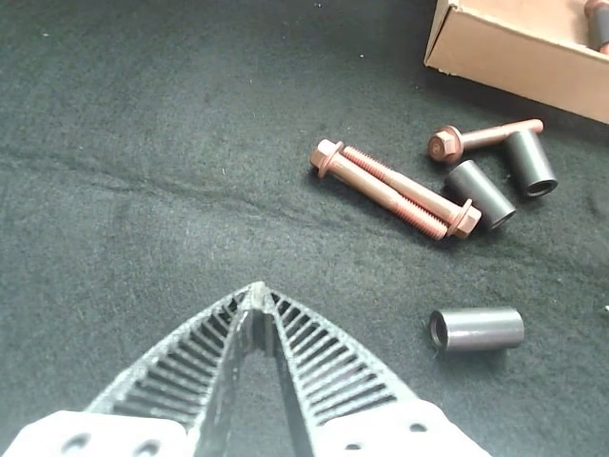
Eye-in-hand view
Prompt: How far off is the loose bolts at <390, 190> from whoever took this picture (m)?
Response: The camera is 0.212 metres from the loose bolts at <390, 190>.

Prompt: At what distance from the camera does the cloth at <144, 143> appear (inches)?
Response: It's about 8.5 inches away.

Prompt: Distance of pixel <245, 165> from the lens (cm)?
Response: About 21.8 centimetres.

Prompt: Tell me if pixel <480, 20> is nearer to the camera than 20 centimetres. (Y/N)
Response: N

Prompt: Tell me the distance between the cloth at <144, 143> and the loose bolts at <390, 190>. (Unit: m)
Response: It comes to 0.124 metres.

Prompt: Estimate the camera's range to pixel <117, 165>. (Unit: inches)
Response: 8.2 inches from the camera.

